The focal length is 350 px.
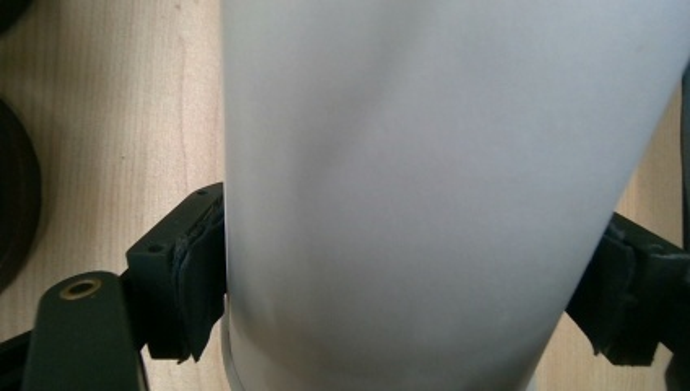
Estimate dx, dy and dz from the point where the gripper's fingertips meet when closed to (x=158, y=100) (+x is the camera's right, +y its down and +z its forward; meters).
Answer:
(-0.087, -0.041, 0.034)

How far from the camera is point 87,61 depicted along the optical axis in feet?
0.465

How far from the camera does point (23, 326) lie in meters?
0.134

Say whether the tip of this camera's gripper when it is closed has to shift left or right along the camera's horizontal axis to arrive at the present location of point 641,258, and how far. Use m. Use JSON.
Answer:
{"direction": "right", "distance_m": 0.036}

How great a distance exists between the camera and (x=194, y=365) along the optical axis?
14.3cm

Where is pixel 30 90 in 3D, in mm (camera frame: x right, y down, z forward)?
(-124, -41, 138)

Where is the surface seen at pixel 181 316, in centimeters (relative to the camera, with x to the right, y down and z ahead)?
(-2.8, 2.1, 6.0)

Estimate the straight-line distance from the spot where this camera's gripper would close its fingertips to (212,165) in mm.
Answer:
76

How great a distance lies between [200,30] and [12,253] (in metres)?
0.111

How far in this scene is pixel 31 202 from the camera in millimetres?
130

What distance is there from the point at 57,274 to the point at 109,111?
0.067m

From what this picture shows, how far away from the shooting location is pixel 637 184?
0.181m

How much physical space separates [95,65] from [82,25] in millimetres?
17

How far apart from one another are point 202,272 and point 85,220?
0.105 m

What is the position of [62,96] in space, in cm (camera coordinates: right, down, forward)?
(-11.3, -3.9, 14.0)

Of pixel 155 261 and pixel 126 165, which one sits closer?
pixel 155 261

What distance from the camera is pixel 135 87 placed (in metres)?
0.144

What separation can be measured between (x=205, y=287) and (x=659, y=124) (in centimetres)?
23.2

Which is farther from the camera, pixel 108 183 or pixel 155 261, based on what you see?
pixel 108 183

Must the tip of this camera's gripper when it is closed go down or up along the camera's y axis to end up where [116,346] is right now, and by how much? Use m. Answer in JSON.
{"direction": "down", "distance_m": 0.017}

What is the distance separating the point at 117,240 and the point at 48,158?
4.2cm

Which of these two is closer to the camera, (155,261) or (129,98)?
(155,261)

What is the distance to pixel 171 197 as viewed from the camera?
145 mm

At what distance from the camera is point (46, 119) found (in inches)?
5.45

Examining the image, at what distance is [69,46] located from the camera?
141mm
